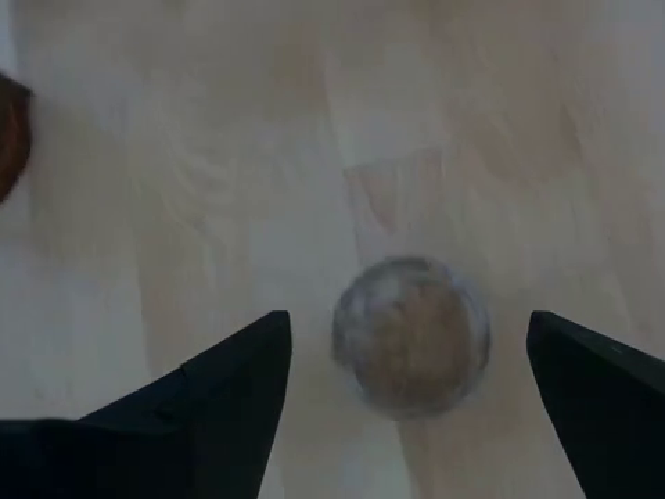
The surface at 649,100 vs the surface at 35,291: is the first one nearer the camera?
yes
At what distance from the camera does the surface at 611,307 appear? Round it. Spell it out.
fifteen centimetres
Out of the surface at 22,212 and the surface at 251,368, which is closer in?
the surface at 251,368
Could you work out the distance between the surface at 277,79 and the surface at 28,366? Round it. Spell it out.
fifteen centimetres
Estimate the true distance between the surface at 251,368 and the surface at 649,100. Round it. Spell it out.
seventeen centimetres
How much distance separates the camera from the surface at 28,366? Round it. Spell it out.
eighteen centimetres
